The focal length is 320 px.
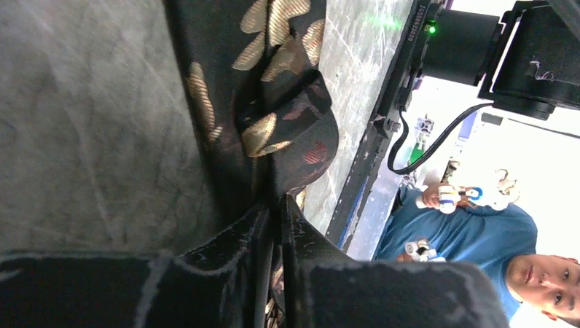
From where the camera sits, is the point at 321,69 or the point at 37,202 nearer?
the point at 37,202

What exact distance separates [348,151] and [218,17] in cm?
18.6

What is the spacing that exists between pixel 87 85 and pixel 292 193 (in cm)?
9.4

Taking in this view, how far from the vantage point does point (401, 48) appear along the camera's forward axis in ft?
0.932

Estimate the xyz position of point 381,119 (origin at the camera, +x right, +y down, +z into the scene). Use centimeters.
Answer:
(8.2, -4.0, 28.1)

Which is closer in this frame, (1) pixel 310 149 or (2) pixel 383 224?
(1) pixel 310 149

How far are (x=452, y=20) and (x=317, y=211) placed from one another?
21.1 centimetres

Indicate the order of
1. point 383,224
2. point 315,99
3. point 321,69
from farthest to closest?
point 383,224
point 321,69
point 315,99

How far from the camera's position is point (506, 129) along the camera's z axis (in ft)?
7.789

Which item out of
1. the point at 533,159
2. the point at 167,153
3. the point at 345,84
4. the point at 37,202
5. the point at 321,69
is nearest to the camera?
the point at 37,202

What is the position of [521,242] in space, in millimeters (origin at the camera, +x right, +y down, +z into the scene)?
(802, 272, 1086)

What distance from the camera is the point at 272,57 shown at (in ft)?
0.351

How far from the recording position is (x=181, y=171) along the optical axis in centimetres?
9.5

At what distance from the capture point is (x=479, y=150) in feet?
7.744

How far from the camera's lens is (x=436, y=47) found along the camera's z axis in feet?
0.939

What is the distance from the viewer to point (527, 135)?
2321mm

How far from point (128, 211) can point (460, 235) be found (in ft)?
4.193

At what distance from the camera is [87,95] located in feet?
0.207

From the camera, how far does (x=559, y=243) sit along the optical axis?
80.96 inches

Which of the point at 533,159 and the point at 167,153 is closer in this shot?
the point at 167,153

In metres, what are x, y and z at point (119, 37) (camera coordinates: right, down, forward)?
(-0.036, -0.026, 0.064)

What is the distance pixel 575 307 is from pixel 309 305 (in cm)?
119.1

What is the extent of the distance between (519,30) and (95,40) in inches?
12.10
